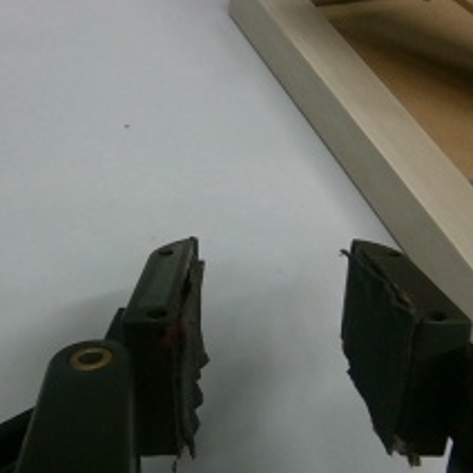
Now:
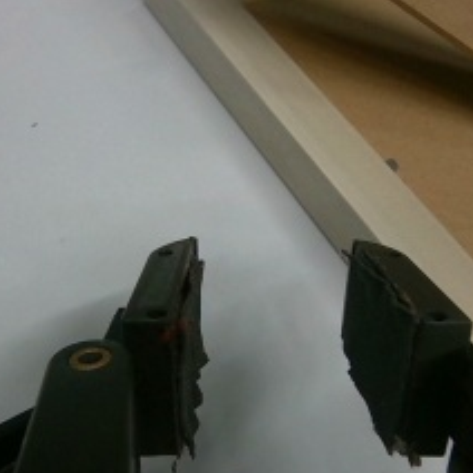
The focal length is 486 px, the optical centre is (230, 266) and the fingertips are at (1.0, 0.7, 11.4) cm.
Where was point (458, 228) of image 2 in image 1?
out of view
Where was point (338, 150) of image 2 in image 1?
[423, 168]
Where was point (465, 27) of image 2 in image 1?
out of view
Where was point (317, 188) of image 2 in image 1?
[401, 204]
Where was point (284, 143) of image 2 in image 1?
[368, 158]
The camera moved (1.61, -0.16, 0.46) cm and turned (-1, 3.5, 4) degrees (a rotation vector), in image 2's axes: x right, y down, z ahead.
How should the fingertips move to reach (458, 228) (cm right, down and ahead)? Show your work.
In image 1: out of view, so can't triangulate
Depth ~ 16.0 cm
Right of the camera = (x - centre x) * depth / focal length = (458 - 230) * 16.0 / 486 = 7.5 cm
Down from the camera = (y - centre y) * depth / focal length = (228 - 266) * 16.0 / 486 = -1.3 cm
From the fingertips = (right, down, depth) - fingertips = (7.5, -1.3, 16.0) - (1.0, 0.7, 11.4) = (6.5, -2.0, 4.6) cm
If I closed now, would that point be between the fingertips? no
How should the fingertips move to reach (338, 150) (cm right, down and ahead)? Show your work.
In image 1: (423, 168)
Lens distortion: small
Corrected for the turn = (423, 168) rotated by (1, -3.5, -4) degrees = (383, 149)
Parallax in x = 383 - 338 = 45 px
Pixels from centre = 383 - 230 = 153 px
Depth = (focal length * move right - pixels from centre * move ahead) / parallax = (486 * 1.61 - 153 * 0.46) / 45 = (782.46 - 70.38) / 45 = 712.08 / 45 = 15.8 cm
Right of the camera = (x - centre x) * depth / focal length = (338 - 230) * 15.8 / 486 = 3.5 cm
Down from the camera = (y - centre y) * depth / focal length = (150 - 266) * 15.8 / 486 = -3.8 cm
From the fingertips = (right, down, depth) - fingertips = (3.5, -3.8, 15.8) - (1.0, 0.7, 11.4) = (2.5, -4.5, 4.4) cm
If I closed now, would that point be between the fingertips? no
